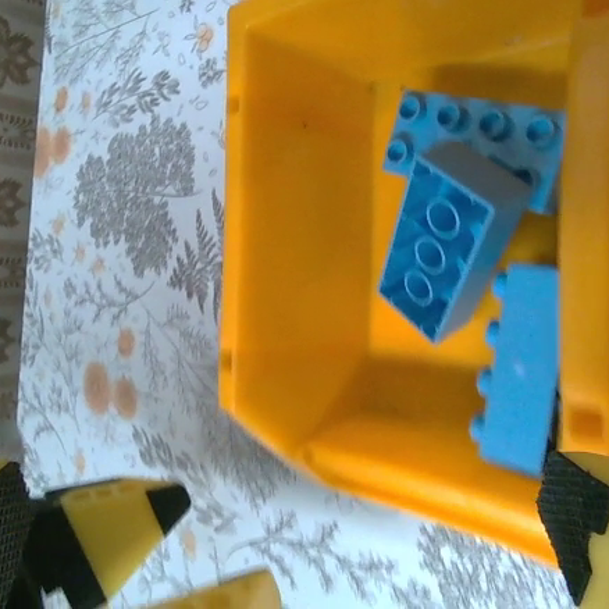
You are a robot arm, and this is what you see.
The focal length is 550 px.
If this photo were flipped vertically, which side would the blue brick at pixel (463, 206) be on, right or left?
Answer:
right
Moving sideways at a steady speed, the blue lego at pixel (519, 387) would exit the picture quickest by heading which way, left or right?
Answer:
right
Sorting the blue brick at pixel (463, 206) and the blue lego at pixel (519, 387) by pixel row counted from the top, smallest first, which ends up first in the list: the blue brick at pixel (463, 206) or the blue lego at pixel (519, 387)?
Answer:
the blue brick
